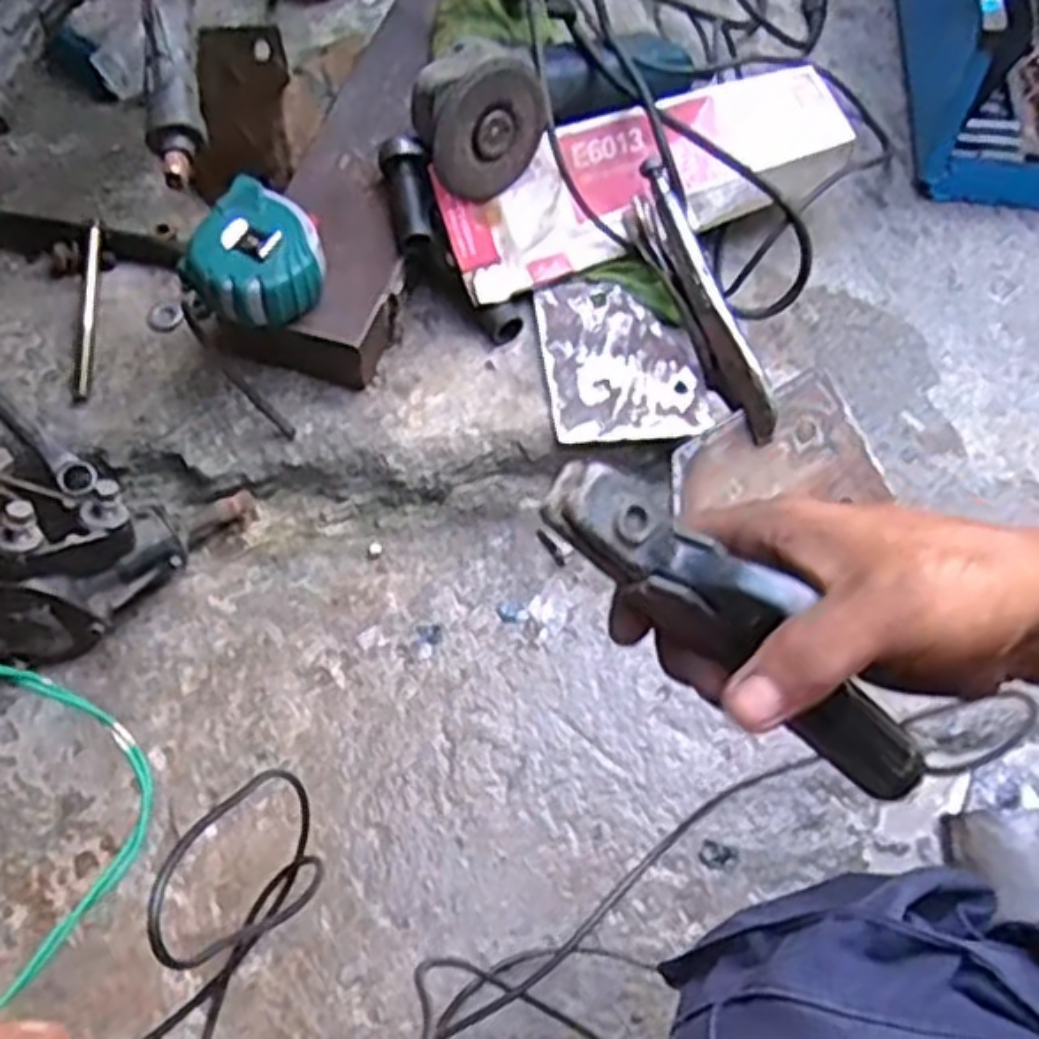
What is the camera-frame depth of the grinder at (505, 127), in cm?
77.6
